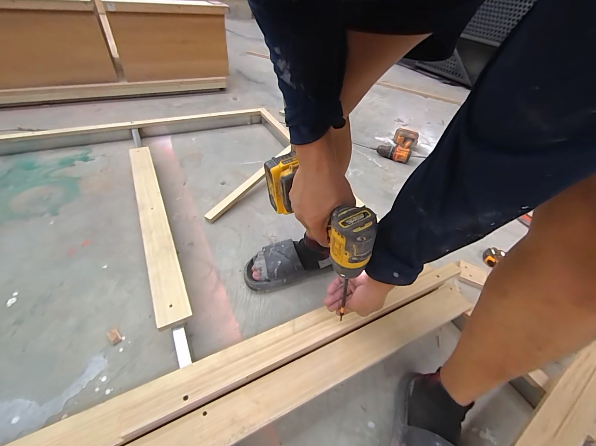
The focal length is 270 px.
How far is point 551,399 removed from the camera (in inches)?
19.27

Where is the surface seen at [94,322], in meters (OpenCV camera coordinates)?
(-0.455, 0.222, 0.611)

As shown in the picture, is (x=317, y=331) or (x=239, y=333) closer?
(x=317, y=331)

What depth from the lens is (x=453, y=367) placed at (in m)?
0.448

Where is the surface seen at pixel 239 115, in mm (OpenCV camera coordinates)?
(-292, -536, 1356)

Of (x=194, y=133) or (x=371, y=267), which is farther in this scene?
(x=194, y=133)

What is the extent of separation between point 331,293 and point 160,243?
456mm

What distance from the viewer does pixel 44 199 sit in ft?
2.755

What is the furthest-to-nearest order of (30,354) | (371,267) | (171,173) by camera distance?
(171,173), (30,354), (371,267)

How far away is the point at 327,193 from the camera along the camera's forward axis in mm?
386

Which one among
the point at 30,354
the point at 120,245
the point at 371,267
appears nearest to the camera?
the point at 371,267

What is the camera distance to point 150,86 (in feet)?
4.643

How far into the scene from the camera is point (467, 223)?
276 millimetres

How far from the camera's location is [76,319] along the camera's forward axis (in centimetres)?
61.0

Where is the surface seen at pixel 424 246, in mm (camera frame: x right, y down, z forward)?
(152, 28, 328)

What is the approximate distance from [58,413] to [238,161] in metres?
0.894

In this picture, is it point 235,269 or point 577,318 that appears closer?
point 577,318

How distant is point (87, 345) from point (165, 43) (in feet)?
4.627

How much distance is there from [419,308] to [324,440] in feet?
1.092

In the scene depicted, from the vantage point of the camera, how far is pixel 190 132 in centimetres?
128.9

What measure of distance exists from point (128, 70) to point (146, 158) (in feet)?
2.368

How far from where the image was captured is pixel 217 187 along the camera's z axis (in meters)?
1.006

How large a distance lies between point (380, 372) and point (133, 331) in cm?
54.6
